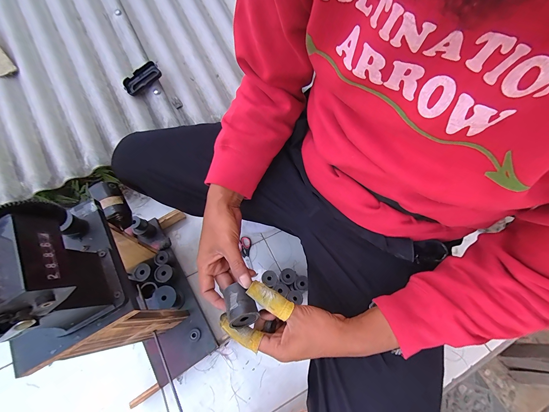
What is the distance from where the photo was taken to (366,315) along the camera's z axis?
1.120 ft

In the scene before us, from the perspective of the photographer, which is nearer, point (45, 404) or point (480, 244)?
point (480, 244)

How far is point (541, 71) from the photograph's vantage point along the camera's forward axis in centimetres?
14.9

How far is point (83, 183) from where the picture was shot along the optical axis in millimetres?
724

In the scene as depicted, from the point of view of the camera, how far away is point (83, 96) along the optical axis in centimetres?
68.9

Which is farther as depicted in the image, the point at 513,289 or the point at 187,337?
the point at 187,337

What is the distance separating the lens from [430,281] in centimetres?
34.0

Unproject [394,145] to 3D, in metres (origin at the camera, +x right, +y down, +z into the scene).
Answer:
(0.134, -0.067, 0.270)

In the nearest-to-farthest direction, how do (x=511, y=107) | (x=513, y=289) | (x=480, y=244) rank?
(x=511, y=107)
(x=513, y=289)
(x=480, y=244)

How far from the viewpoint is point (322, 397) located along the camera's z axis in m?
0.372

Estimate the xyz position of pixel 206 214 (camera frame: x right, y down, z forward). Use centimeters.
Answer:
(-11.0, 1.4, 39.2)

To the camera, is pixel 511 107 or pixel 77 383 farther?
pixel 77 383

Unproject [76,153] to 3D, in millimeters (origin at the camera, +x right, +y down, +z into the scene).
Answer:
(-548, -144, 673)

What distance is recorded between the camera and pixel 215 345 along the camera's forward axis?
0.595m

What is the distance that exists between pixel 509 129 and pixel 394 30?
11.9cm

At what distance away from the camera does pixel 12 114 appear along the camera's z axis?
0.647 meters

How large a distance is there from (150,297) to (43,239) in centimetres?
39.8

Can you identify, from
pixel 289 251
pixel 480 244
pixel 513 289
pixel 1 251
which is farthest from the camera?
pixel 289 251

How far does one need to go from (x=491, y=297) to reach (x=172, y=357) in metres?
0.610

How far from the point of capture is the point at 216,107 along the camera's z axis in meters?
0.746

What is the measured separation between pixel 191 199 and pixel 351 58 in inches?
14.69

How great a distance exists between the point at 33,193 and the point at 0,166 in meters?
0.117

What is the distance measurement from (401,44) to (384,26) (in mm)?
21
